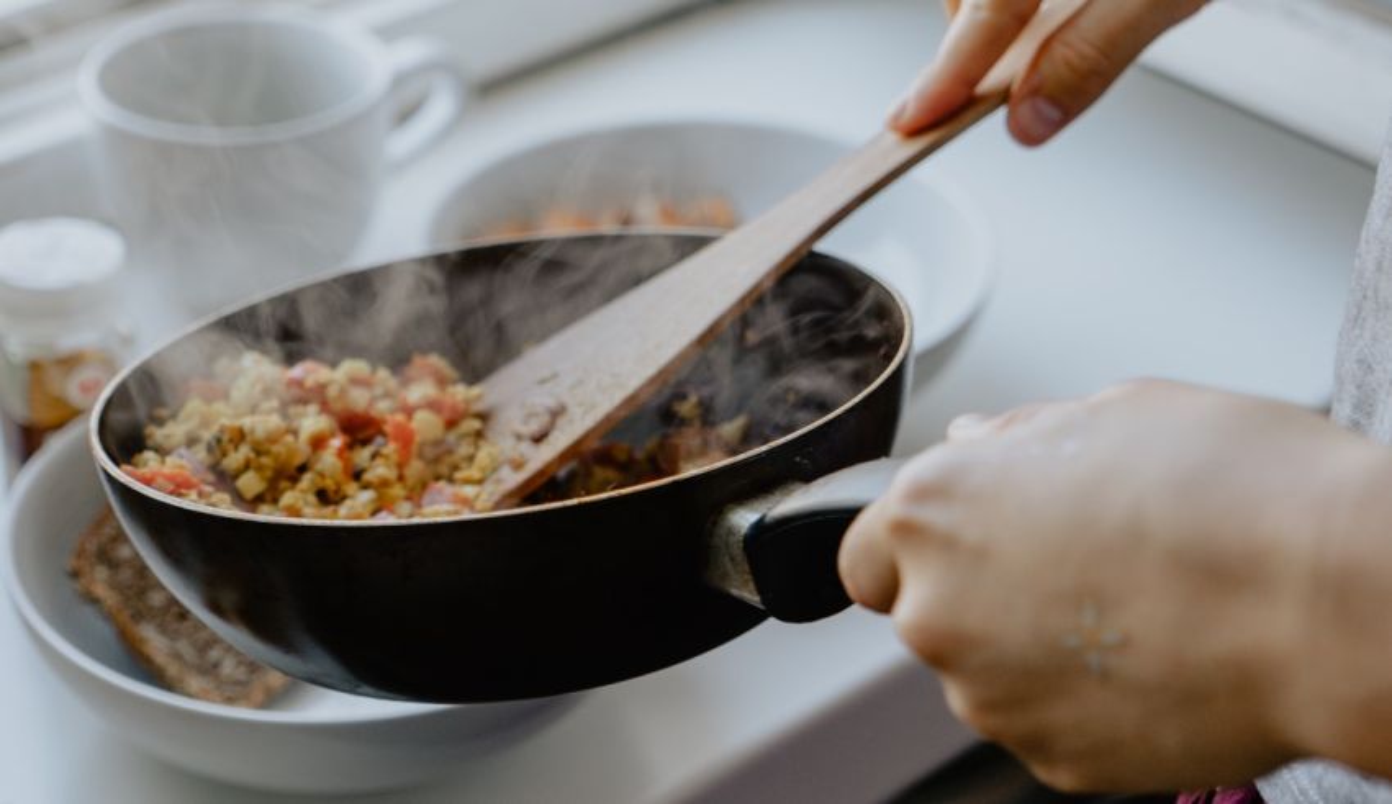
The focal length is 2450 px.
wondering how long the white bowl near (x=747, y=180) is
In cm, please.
The actual length of the white bowl near (x=747, y=180) is close to 21.4 centimetres.
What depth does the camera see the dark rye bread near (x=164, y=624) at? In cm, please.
In this image, the depth of the dark rye bread near (x=164, y=624) is roughly 79.0 centimetres.
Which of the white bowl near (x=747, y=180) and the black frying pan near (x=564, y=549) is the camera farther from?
Between the white bowl near (x=747, y=180) and the black frying pan near (x=564, y=549), the greater distance from the camera belongs to the white bowl.
